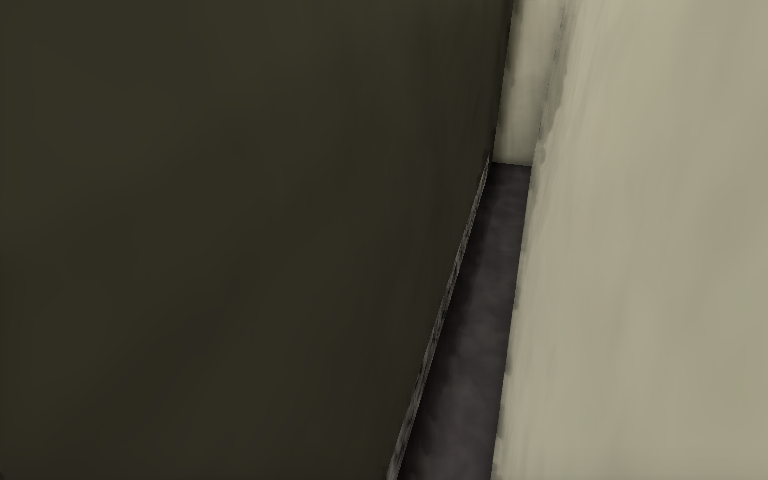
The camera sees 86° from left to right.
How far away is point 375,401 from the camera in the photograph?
0.302m

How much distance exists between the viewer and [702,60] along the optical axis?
0.263 feet

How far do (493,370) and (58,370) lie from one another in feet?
1.868

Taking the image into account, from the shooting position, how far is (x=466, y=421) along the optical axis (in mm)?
519

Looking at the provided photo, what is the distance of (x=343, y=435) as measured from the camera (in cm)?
24.1

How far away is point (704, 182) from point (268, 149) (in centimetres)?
10.3

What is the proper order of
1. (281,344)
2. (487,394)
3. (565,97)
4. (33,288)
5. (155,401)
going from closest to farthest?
1. (33,288)
2. (155,401)
3. (281,344)
4. (565,97)
5. (487,394)

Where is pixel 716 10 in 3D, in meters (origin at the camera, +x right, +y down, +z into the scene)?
(0.063, -0.043, 0.078)

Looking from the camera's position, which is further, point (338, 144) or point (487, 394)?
point (487, 394)

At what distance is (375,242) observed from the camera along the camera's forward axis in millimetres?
235

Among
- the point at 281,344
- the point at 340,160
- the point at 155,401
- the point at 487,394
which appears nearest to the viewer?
the point at 155,401

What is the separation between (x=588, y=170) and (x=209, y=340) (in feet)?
0.559

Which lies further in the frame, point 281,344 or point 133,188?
point 281,344

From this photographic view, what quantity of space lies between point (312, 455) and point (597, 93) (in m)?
0.224

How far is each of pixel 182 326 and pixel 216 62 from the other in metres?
0.063

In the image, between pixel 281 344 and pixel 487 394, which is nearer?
pixel 281 344

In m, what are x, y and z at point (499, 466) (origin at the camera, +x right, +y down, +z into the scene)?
(0.105, 0.206, 0.375)

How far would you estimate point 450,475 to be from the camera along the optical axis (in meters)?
0.469

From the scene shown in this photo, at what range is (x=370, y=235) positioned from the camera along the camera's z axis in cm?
22.4

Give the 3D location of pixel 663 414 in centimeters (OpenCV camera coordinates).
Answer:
(4.7, 2.9, 6.9)

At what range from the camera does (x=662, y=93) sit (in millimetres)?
101

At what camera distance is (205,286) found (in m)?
0.104

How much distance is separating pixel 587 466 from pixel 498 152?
101.8 centimetres
